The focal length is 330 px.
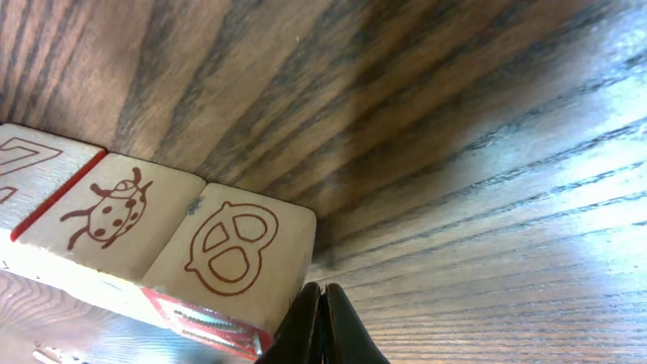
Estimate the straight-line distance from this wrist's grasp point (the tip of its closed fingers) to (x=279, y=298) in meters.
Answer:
0.030

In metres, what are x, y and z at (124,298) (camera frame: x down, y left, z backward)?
(0.028, 0.047, -0.078)

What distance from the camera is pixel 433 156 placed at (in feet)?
0.199

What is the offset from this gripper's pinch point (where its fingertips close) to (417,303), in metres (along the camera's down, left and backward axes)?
(0.003, -0.030, -0.006)

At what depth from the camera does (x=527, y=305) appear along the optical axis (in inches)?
3.38

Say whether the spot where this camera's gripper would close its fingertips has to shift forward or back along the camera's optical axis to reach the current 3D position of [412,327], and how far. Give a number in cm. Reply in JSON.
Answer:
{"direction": "forward", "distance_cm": 1.9}

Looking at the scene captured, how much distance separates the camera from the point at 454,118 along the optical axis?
0.178 ft

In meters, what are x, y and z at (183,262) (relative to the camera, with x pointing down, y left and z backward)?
(0.017, 0.029, -0.070)

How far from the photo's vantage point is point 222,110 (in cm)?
6.7

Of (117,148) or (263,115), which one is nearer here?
(263,115)

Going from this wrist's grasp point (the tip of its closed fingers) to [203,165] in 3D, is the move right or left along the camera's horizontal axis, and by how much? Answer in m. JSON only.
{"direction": "left", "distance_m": 0.029}

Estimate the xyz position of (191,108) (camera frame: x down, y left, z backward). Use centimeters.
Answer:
(-1.5, 2.7, -6.9)

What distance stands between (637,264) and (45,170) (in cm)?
13.4

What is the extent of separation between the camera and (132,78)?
0.067 metres

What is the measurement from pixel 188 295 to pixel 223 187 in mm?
28

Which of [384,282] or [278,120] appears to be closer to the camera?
[278,120]

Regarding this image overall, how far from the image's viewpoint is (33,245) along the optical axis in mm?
69

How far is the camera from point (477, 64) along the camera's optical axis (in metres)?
0.047

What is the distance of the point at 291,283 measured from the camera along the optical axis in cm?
7.1

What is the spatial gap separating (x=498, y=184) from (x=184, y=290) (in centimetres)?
6.5

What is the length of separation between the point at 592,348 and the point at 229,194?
109mm

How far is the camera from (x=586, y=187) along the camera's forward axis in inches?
2.22

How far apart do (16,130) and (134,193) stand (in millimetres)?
43
